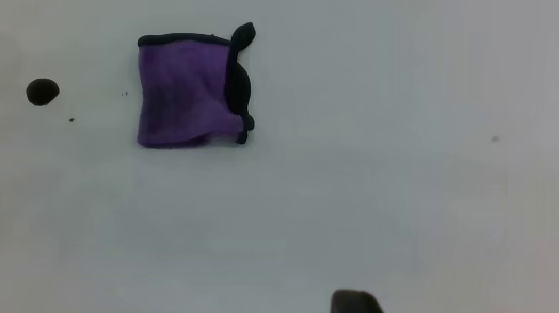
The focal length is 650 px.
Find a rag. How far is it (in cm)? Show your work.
Position in the image: (191, 91)
Endpoints: (140, 85), (249, 86)
Span in pixels = sqrt((249 - 140)^2 + (86 - 85)^2) = 109 px
Actual span ≈ 9.9 cm
Distance from the camera = focal length * actual span / span in pixels = 650 * 9.9 / 109 = 59.0 cm
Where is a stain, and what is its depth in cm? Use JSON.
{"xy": [42, 91], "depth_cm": 60.3}
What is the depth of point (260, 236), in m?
0.51
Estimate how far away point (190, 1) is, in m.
0.65
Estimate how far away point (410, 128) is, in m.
0.56
